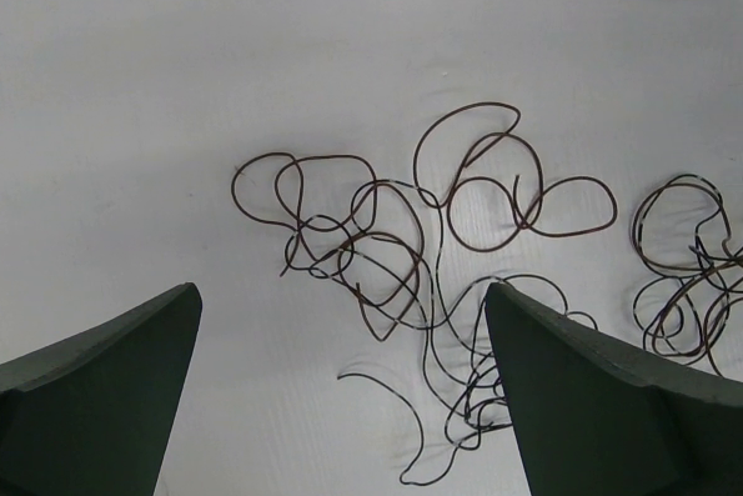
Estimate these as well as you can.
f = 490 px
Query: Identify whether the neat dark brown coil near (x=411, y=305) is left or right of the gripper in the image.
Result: Looks like right.
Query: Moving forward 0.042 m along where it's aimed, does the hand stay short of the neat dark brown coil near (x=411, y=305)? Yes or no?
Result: Yes.
